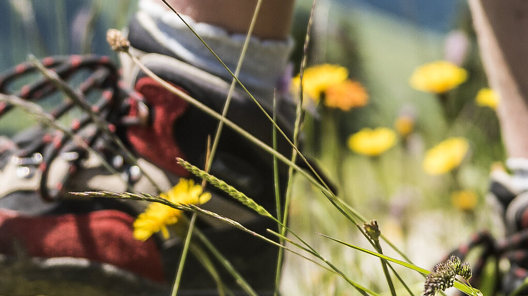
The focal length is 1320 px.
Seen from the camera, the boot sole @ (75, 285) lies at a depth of 850 millimeters.
